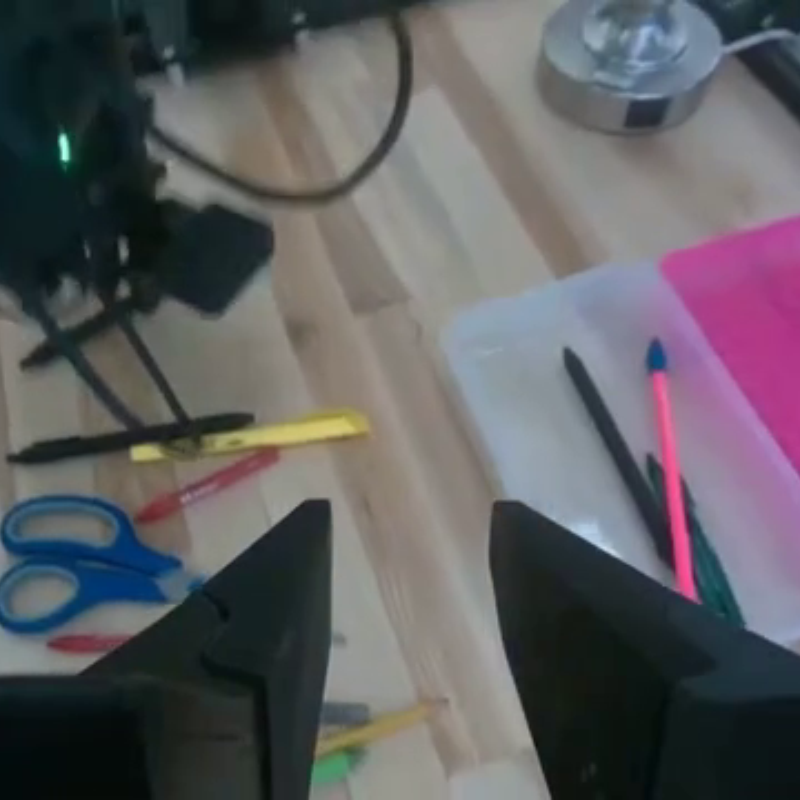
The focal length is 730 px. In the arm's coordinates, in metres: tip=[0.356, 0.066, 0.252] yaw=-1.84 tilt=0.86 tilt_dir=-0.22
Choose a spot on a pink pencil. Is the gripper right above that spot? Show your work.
Pink pencil: pixel (656, 347)
Spot straight below the gripper: (395, 715)
Gap right in the image ≈ 0.157 m
Gap up in the image ≈ 0.196 m
Image right, in the arm's axes = (cos(yaw), sin(yaw)) = (cos(-1.84), sin(-1.84)) = (-0.266, -0.964)
Image up, in the arm's axes = (-sin(yaw), cos(yaw)) = (0.964, -0.266)
Move = gap right * image right + gap up * image up = 0.157 * (-0.266, -0.964) + 0.196 * (0.964, -0.266) = (0.147, -0.203) m
New position = tip + move = (0.356, 0.066) + (0.147, -0.203) = (0.503, -0.137) m
Length of the move = sqrt(0.147^2 + (-0.203)^2) = 0.251 m
Lined up (within 0.02 m)? 0.251 >= 0.02, so no
